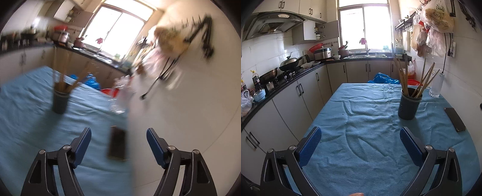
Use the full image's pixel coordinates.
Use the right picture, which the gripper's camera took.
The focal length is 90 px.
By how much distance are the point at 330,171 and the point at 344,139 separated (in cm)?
11.1

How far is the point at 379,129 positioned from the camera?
11.64 inches

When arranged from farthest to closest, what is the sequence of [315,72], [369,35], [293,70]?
[369,35] → [315,72] → [293,70]

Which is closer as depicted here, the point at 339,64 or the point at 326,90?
the point at 339,64

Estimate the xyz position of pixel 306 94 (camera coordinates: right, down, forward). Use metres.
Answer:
(-0.692, -0.049, 1.029)

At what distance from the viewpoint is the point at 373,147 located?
238 mm

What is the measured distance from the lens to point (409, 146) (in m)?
0.080

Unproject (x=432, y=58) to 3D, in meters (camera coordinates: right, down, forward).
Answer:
(0.709, -0.403, 0.663)

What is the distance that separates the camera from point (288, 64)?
0.849 meters

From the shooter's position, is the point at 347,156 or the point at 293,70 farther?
the point at 293,70

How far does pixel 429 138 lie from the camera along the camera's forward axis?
0.748ft

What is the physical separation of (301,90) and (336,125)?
883mm

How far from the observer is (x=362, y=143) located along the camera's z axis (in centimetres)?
25.2

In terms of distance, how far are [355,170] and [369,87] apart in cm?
47.6

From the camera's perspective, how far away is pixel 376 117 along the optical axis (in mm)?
345

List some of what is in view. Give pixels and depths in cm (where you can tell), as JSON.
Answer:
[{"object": "black phone", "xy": [454, 119]}, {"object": "blue cloth-covered table", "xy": [361, 135], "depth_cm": 27.6}, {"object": "glass jug", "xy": [435, 85]}, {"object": "dark grey utensil holder", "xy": [408, 104], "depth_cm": 28.6}]

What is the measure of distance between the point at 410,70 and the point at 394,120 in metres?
1.064

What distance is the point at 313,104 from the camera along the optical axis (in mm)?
1182
